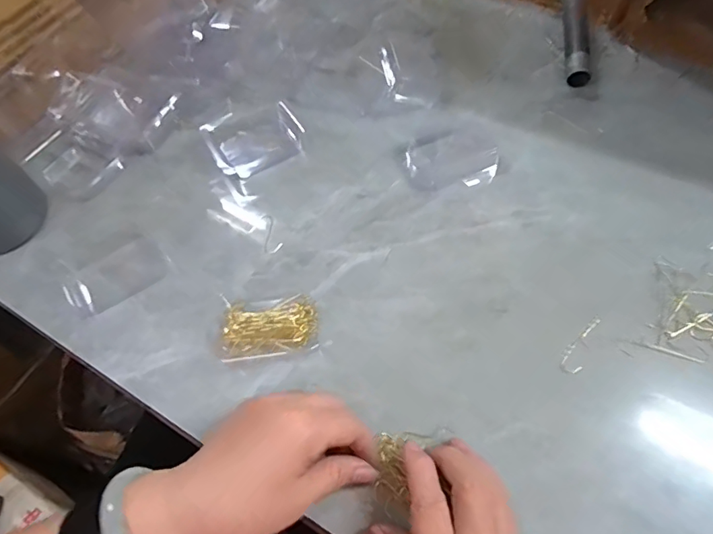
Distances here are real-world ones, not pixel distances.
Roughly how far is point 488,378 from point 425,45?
39.3cm

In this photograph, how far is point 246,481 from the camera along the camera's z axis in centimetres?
26.1

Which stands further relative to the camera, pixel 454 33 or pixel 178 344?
pixel 454 33

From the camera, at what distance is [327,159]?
48.2 cm

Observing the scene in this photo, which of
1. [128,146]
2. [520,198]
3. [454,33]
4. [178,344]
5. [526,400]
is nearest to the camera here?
[526,400]

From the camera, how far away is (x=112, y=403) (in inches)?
28.01

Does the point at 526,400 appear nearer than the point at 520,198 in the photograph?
Yes

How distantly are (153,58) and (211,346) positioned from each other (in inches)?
12.48

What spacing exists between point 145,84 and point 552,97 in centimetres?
42.2

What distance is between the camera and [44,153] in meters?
0.51

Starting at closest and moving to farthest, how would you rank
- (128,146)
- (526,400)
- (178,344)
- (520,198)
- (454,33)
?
(526,400), (178,344), (520,198), (128,146), (454,33)

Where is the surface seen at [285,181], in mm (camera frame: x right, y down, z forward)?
(-66, -81, 472)

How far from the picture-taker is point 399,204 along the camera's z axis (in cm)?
44.5

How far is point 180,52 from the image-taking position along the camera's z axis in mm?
517

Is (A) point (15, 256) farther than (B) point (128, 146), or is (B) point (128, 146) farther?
(B) point (128, 146)

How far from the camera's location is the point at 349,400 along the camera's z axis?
1.170 ft

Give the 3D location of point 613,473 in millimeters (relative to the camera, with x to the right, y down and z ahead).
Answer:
(168, 135, 307)

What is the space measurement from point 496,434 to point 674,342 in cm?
15.8

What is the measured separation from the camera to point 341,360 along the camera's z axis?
1.212 ft

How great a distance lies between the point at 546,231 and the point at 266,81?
33.7 cm

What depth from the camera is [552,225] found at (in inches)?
16.51

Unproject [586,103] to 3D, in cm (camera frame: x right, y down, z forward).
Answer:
(23.9, -16.8, 49.5)

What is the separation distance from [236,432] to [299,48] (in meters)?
0.44
